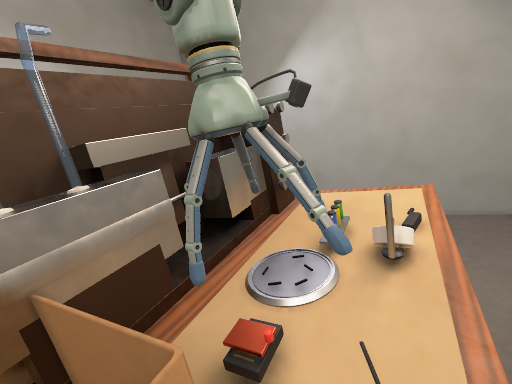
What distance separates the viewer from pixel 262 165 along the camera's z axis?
45.57 inches

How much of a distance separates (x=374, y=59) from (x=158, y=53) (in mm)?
2286

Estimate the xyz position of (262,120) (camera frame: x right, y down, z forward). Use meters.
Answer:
(0.007, -0.081, 0.286)

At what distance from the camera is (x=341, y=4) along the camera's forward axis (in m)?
2.227

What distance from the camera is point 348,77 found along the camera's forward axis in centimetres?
237.9

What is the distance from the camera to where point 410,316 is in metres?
0.494

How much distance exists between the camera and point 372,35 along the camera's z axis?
2.194 m

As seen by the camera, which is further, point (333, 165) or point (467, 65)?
point (333, 165)

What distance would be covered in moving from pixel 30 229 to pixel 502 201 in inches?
117.73

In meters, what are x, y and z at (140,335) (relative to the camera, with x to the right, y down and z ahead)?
(-0.129, 0.160, 0.283)

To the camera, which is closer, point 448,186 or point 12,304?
point 12,304

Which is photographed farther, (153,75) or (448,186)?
(153,75)

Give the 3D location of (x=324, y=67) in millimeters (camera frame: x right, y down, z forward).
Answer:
(660, -1200, 2447)

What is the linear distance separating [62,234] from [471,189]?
283.2 cm

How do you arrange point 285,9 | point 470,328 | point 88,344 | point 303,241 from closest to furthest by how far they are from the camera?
1. point 88,344
2. point 470,328
3. point 303,241
4. point 285,9

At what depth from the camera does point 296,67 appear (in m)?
2.567

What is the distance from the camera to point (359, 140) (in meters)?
2.506

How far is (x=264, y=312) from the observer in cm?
58.5

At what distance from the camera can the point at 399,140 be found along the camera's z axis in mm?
2346

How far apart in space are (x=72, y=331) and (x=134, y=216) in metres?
0.267

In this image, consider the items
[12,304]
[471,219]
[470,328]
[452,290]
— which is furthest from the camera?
[471,219]

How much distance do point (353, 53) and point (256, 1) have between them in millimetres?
1124

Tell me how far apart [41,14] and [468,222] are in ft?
12.518
